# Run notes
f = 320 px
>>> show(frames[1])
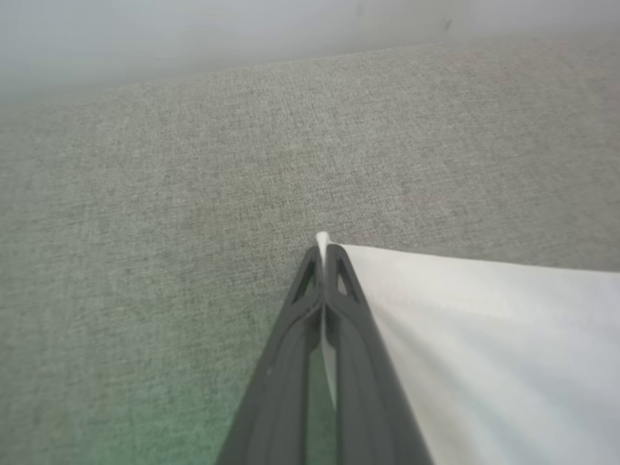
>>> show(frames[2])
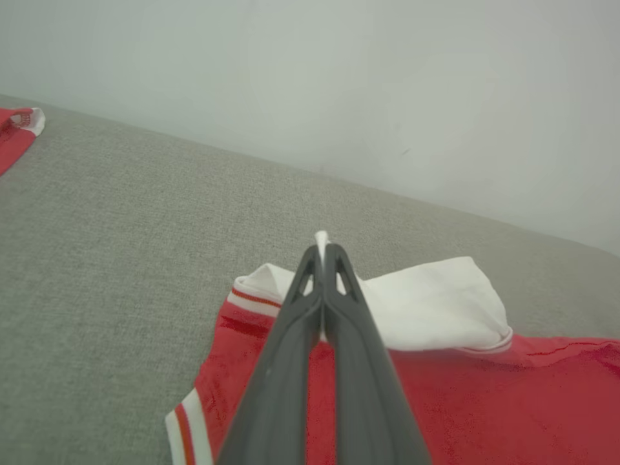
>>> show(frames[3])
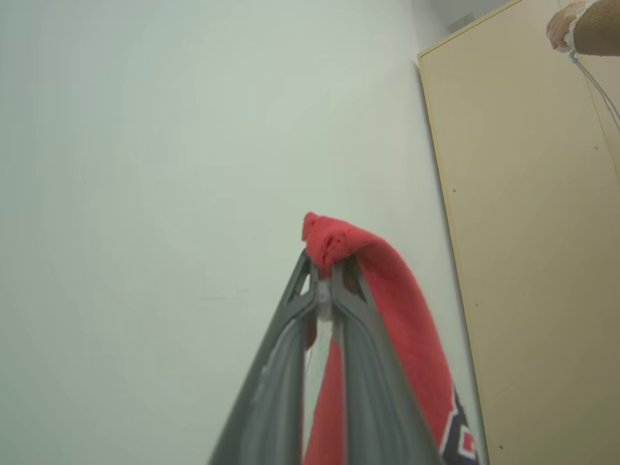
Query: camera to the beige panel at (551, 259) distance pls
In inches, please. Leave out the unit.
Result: 29.6
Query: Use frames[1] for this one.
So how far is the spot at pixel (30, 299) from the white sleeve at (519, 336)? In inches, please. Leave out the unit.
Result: 5.9
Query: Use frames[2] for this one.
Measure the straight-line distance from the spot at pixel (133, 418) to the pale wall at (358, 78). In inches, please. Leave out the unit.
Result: 17.4
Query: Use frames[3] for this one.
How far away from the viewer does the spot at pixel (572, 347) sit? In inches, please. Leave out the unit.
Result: 27.4
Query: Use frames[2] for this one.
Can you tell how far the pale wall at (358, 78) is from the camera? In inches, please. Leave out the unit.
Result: 16.9
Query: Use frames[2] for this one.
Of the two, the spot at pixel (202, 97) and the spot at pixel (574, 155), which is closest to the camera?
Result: spot at pixel (202, 97)
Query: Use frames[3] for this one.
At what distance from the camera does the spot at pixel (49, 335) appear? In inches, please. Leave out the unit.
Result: 15.2
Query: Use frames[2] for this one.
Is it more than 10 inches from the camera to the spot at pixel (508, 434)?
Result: No
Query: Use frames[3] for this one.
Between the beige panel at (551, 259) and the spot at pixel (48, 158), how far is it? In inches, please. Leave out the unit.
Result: 40.1
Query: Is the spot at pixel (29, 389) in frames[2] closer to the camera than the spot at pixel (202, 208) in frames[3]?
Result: Yes
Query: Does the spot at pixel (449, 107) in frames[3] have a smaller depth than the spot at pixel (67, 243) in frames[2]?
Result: No
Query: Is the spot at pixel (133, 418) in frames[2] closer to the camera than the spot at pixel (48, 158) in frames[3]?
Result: Yes
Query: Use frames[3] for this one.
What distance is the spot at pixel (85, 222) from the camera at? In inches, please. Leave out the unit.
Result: 16.7
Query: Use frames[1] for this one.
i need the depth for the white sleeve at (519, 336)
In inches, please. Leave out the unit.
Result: 3.6
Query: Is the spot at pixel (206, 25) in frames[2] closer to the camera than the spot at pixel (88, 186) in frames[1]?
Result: No
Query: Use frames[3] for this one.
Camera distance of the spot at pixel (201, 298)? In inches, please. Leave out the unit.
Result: 20.9
